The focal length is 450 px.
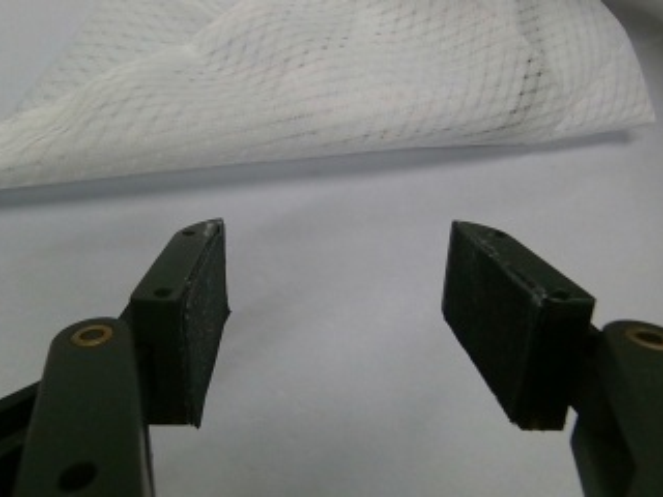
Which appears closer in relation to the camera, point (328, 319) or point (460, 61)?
point (328, 319)

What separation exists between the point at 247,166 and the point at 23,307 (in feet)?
0.287

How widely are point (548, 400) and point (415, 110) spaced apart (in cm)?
13.8

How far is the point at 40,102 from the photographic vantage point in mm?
153

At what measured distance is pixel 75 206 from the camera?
14.3cm

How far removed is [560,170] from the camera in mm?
208

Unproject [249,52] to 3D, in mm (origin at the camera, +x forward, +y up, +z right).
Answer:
(180, 80, -34)

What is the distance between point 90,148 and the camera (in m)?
0.147

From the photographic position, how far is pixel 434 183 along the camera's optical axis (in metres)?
0.185

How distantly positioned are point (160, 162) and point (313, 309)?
75 mm

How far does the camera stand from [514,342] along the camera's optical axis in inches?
3.23

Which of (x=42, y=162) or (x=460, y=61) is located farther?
(x=460, y=61)

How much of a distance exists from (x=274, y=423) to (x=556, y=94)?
19.2 cm

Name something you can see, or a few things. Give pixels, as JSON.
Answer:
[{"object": "mesh cloth", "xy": [289, 94]}]

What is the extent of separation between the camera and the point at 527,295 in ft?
0.259

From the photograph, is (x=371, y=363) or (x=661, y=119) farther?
(x=661, y=119)

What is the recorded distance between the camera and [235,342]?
0.458 ft

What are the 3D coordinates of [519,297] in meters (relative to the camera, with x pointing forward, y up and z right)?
(0.081, -0.008, 0.032)
